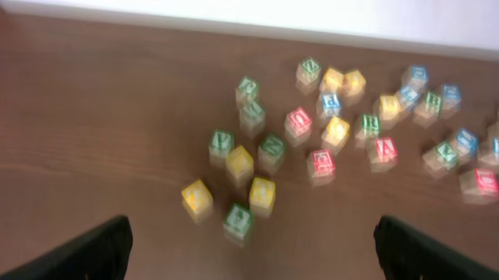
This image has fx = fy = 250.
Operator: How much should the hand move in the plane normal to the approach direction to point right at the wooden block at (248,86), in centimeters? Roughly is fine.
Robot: Go 1 centimeter to the left and 3 centimeters down.
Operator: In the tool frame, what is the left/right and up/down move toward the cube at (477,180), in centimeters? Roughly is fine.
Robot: Aligning the claw with the cube at (477,180) in gripper coordinates takes 33 centimeters to the right and 14 centimeters down.
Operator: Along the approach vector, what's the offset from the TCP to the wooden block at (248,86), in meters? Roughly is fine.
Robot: That'd be 0.34 meters.
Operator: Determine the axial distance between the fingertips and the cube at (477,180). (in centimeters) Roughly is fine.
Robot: Close to 23 centimeters.
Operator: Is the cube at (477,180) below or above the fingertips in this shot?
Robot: The cube at (477,180) appears above the fingertips in the shot.
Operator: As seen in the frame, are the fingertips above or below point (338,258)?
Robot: The fingertips appear above point (338,258) in the frame.
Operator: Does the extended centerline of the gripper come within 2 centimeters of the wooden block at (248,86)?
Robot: No
